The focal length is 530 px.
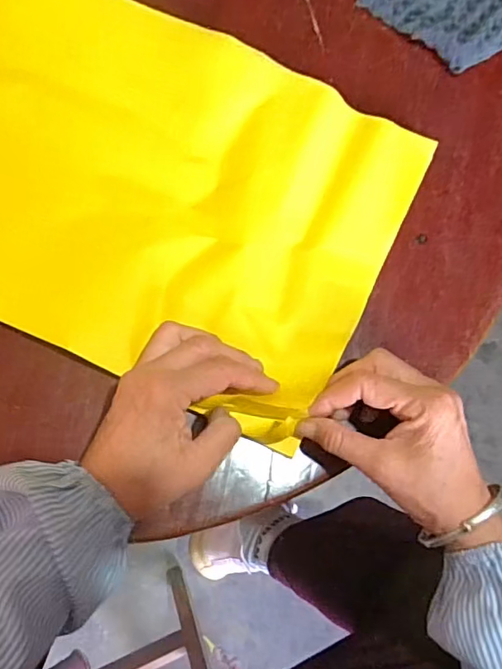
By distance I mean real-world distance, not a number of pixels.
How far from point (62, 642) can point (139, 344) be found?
648 millimetres

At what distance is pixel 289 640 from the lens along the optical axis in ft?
2.606

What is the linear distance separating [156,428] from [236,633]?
0.670m

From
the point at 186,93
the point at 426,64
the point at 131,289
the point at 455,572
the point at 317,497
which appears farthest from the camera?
the point at 317,497

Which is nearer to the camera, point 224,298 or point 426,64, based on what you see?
point 224,298

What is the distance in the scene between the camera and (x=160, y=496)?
30.3cm

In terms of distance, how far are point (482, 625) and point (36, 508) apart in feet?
0.887

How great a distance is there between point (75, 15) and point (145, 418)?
12.61 inches

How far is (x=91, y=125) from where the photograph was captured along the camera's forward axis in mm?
418

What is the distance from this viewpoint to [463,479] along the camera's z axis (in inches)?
13.19

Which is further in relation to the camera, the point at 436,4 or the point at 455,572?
the point at 436,4

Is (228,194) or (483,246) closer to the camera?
(228,194)

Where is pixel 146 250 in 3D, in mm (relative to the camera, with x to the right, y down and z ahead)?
(-78, -59, 399)

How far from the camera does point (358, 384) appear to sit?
354 millimetres

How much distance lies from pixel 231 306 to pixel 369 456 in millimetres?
142

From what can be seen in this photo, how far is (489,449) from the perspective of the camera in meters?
0.964

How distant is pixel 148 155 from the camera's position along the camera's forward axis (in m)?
0.419

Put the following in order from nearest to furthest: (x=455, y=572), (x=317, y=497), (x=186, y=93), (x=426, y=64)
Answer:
(x=455, y=572) < (x=186, y=93) < (x=426, y=64) < (x=317, y=497)

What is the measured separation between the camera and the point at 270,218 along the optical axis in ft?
1.332

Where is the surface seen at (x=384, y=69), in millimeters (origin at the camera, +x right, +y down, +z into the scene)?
(105, -209, 477)

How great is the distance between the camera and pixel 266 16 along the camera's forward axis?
0.476 m

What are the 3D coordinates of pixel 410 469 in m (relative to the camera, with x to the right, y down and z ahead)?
(0.099, 0.086, 0.334)

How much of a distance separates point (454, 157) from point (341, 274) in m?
0.148
